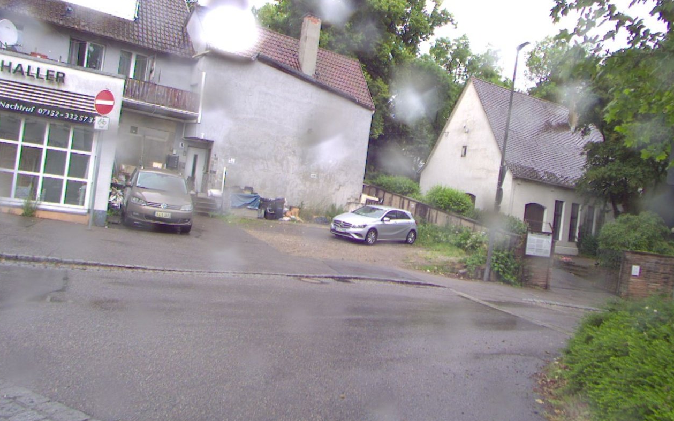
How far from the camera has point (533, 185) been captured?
3052 centimetres

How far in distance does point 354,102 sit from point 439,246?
10.4 meters

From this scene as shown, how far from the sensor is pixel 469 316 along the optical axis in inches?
392

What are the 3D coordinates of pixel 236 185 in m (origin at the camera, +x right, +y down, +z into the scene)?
(-4.80, -1.16, 25.78)

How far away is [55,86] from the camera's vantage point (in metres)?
13.7

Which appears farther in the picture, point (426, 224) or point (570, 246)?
point (570, 246)

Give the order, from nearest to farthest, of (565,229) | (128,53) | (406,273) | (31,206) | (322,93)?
(31,206)
(406,273)
(128,53)
(322,93)
(565,229)

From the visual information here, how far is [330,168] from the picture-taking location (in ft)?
91.4

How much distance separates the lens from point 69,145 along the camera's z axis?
1344cm

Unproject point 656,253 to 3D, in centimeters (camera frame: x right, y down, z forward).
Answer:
(1265, 164, 2032)

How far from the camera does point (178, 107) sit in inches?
955

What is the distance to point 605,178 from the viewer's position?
2738 centimetres

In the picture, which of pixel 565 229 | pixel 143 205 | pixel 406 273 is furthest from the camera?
pixel 565 229

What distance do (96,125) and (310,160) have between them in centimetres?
1531

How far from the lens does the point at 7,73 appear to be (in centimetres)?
1336

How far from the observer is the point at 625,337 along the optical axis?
4929mm

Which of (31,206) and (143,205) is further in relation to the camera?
(143,205)

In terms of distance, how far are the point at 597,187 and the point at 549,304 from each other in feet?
52.9

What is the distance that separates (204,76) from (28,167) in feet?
39.3

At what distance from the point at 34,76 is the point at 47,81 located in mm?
321

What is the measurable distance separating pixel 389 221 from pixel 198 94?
10870mm

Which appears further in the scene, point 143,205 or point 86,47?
point 86,47

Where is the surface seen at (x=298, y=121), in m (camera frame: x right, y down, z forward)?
(-1.88, -4.37, 26.90)
